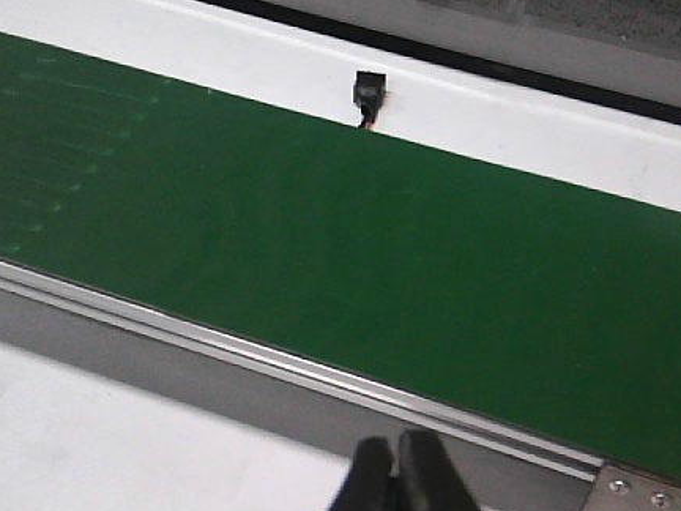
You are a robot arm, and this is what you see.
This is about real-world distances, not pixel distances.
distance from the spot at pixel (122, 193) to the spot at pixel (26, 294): 6.4 centimetres
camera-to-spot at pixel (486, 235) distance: 36.5 centimetres
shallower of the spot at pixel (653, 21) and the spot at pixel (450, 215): the spot at pixel (450, 215)
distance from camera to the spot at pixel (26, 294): 35.7 centimetres
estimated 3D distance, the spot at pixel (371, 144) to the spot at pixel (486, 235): 8.4 centimetres
